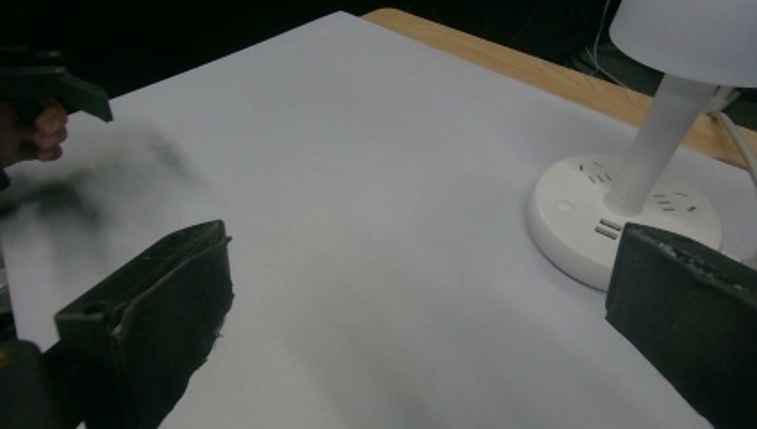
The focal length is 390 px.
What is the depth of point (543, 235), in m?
0.265
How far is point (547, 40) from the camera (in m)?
1.574
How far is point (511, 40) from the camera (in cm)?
151.2
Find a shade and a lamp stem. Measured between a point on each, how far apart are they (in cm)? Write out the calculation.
Shade: pixel (690, 38), depth: about 15.7 cm
Lamp stem: pixel (682, 97), depth: about 19.9 cm
Offset across the image: about 3.3 cm
Depth offset = 19.9 - 15.7 = 4.2 cm
Straight-line distance = sqrt(offset across the image^2 + depth offset^2) = sqrt(3.3^2 + 4.2^2) = 5.3 cm
